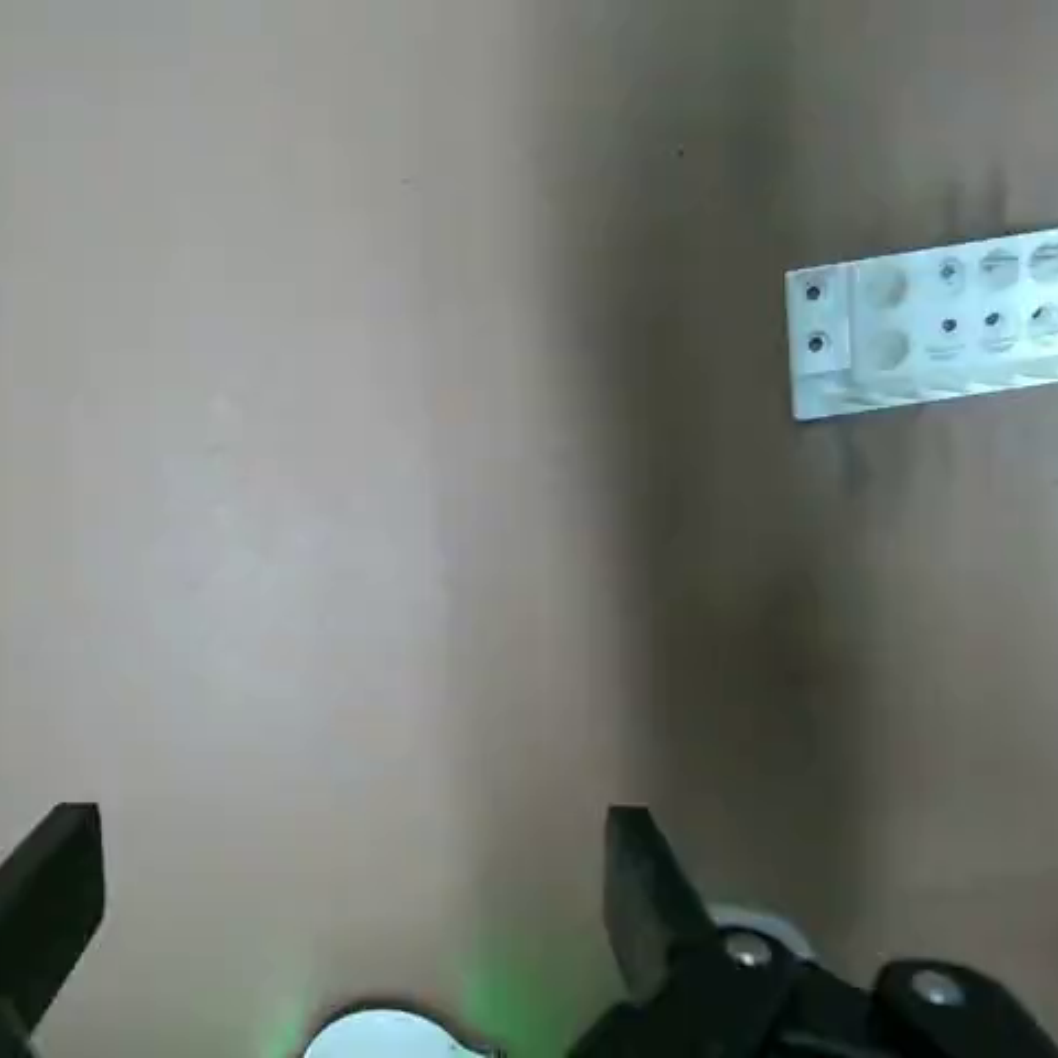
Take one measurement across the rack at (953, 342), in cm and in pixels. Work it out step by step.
Real size ≈ 9.8 cm
Opposite edges: (938, 248), (960, 394)
Apparent size = sqrt((960 - 938)^2 + (394 - 248)^2) = 148 px
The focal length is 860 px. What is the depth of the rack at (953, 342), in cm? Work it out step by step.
Distance from the camera = focal length * real size / apparent size = 860 * 9.8 / 148 = 56.9 cm
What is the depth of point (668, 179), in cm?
55.6
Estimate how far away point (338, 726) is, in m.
0.65
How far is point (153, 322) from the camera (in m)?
0.58
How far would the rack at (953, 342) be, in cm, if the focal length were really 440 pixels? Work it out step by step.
Distance from the camera = focal length * real size / apparent size = 440 * 9.8 / 148 = 29.1 cm
